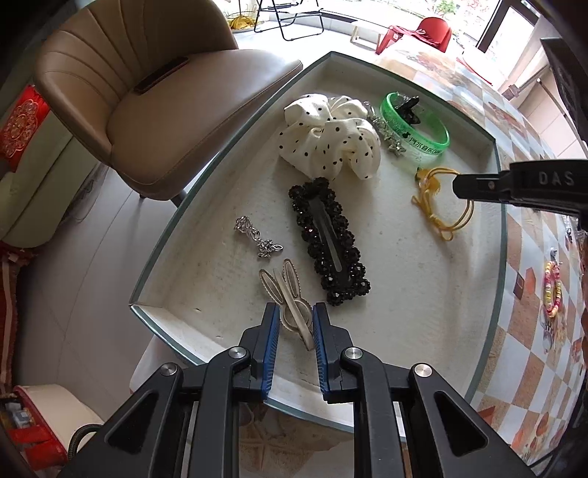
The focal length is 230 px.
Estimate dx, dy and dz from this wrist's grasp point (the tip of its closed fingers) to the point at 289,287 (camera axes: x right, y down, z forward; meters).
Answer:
(-0.004, -0.013, 0.004)

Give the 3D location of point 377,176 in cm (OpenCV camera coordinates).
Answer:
(6.3, -5.8, 16.1)

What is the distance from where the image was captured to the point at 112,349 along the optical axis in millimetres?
606

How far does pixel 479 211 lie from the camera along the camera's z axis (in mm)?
164

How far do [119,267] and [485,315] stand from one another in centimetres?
102.1

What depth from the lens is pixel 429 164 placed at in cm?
17.1

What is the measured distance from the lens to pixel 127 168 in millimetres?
312

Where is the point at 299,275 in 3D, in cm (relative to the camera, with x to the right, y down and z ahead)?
(0.2, 1.5, 13.9)

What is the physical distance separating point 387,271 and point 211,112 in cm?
40.0

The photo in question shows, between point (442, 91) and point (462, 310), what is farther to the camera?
point (442, 91)

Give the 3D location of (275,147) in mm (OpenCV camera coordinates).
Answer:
(-17, -82, 164)

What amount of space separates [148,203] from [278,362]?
90.9 cm

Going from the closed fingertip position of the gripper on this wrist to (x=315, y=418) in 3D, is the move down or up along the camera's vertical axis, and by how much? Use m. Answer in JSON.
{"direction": "down", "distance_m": 0.048}

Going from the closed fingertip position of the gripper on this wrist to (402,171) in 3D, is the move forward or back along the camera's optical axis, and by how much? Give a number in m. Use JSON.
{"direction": "forward", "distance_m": 0.034}

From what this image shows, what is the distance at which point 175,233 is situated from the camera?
11.5 centimetres

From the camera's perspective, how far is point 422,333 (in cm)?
13.2

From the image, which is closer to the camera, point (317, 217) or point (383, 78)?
point (317, 217)

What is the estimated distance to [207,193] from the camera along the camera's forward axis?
129 mm

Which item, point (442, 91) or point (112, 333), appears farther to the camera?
point (112, 333)

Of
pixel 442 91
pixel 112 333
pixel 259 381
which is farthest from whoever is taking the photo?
pixel 112 333

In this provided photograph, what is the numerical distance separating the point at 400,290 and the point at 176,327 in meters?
0.144

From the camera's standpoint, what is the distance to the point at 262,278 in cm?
13.6

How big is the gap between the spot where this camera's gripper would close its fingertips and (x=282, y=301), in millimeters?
10

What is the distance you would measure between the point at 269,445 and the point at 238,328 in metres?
0.084

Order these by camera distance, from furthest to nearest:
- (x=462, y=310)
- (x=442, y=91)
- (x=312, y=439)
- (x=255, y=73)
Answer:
(x=255, y=73)
(x=442, y=91)
(x=462, y=310)
(x=312, y=439)

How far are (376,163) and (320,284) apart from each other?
9.3 centimetres

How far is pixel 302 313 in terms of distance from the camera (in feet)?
0.435
